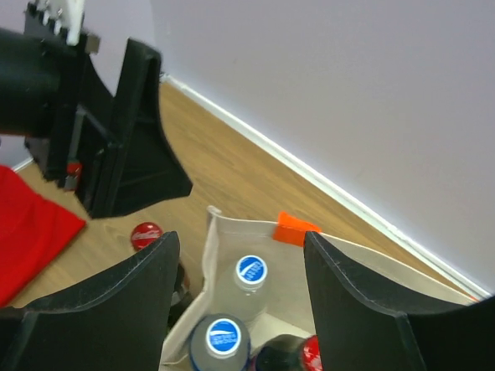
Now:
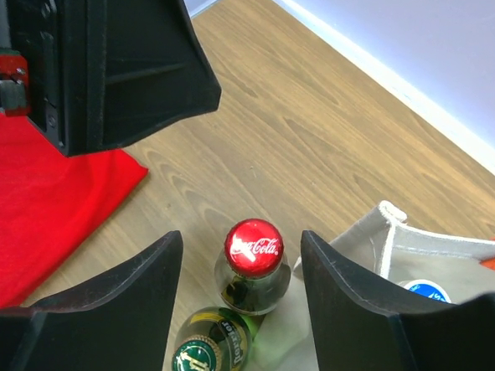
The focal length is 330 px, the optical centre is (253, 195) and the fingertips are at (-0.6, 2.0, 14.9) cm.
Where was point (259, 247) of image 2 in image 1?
[150, 236]
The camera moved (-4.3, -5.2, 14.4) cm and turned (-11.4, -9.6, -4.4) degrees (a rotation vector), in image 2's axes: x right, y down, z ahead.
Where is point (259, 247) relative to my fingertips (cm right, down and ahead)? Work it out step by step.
Match in image 1: (150, 236)
Lens distortion: small
Without the rotation = (150, 236) rotated by (11.4, 9.6, 4.4) degrees = (208, 164)
Disparity in y = 164 - 247 = -83 px
Pixels from centre = 164 - 195 = -31 px
Depth = (focal length * move down - pixels from centre * move ahead) / disparity = (330 * (-5.2) - (-31) * 14.4) / (-83) = (-1716 - (-446.4)) / (-83) = -1269.6 / (-83) = 15.3 cm
Right of the camera = (x - centre x) * depth / focal length = (259 - 253) * 15.3 / 330 = 0.3 cm
Down from the camera = (y - centre y) * depth / focal length = (247 - 195) * 15.3 / 330 = 2.4 cm
Offset = (right, down, depth) - fingertips = (0.3, 2.4, 15.3) - (-0.6, 2.0, 14.9) = (0.9, 0.4, 0.4) cm
Between the fingers? yes
